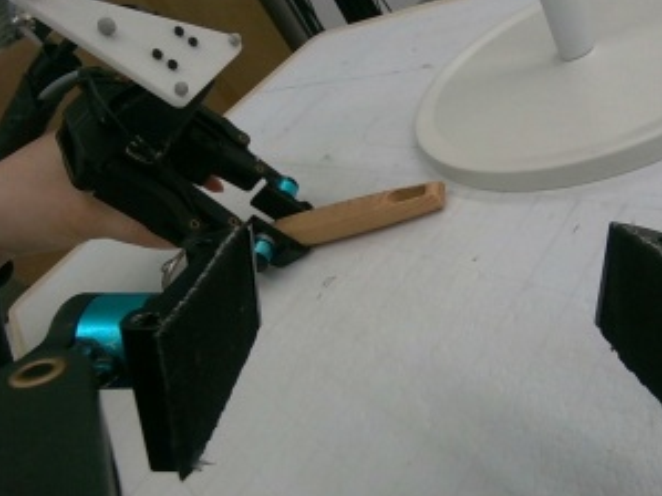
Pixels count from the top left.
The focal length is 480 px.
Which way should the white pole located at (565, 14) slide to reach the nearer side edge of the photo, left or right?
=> right
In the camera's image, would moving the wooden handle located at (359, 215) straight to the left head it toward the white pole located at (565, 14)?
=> no
